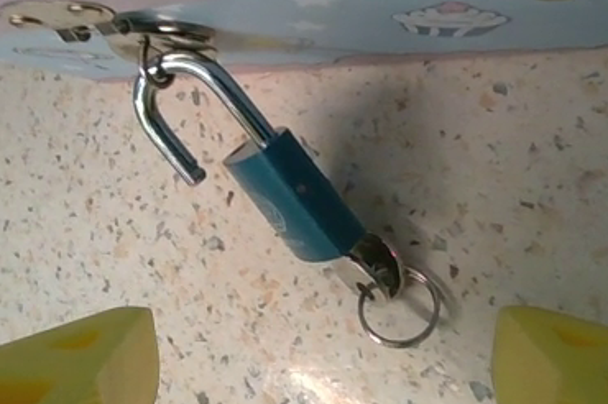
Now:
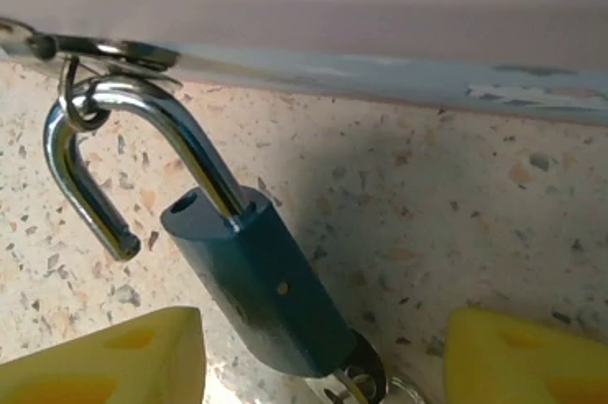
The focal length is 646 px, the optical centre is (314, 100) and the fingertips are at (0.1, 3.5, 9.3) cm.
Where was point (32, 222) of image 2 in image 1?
[143, 200]
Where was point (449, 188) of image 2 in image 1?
[437, 120]
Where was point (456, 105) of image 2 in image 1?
[428, 52]
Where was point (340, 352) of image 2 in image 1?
[356, 238]
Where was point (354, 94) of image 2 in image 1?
[355, 56]
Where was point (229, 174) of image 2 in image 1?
[260, 114]
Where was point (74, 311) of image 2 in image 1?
[178, 262]
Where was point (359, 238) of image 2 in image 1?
[376, 170]
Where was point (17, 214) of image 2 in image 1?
[132, 196]
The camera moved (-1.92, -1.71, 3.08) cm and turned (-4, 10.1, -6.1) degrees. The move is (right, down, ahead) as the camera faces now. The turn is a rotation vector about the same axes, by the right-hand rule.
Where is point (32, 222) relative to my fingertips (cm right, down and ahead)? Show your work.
Match in image 1: (143, 200)
Lens distortion: small
Without the rotation = (143, 200) rotated by (4, -10.1, 6.1) degrees = (8, 133)
Disparity in y = 133 - 222 = -89 px
Pixels from centre = 133 - 100 = 33 px
Depth = (focal length · move down - pixels from centre · move ahead) / disparity = (646 · (-1.71) - 33 · 3.08) / (-89) = (-1104.66 - 101.64) / (-89) = -1206.3 / (-89) = 13.6 cm
Right of the camera = (x - centre x) · depth / focal length = (32 - 314) · 13.6 / 646 = -5.9 cm
Down from the camera = (y - centre y) · depth / focal length = (222 - 100) · 13.6 / 646 = 2.6 cm
Offset = (right, down, depth) - fingertips = (-5.9, 2.6, 13.6) - (0.1, 3.5, 9.3) = (-6.0, -0.9, 4.3) cm
Between the fingers? no
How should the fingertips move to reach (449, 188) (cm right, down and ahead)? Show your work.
Match in image 1: (437, 120)
Lens distortion: small
Without the rotation = (437, 120) rotated by (4, -10.1, 6.1) degrees = (321, 82)
Disparity in x = 321 - 449 = -128 px
Pixels from centre = 321 - 314 = 7 px
Depth = (focal length · move right - pixels from centre · move ahead) / disparity = (646 · (-1.92) - 7 · 3.08) / (-128) = (-1240.32 - 21.56) / (-128) = -1261.88 / (-128) = 9.9 cm
Right of the camera = (x - centre x) · depth / focal length = (449 - 314) · 9.9 / 646 = 2.1 cm
Down from the camera = (y - centre y) · depth / focal length = (188 - 100) · 9.9 / 646 = 1.3 cm
Offset = (right, down, depth) - fingertips = (2.1, 1.3, 9.9) - (0.1, 3.5, 9.3) = (2.0, -2.2, 0.6) cm
Between the fingers? maybe
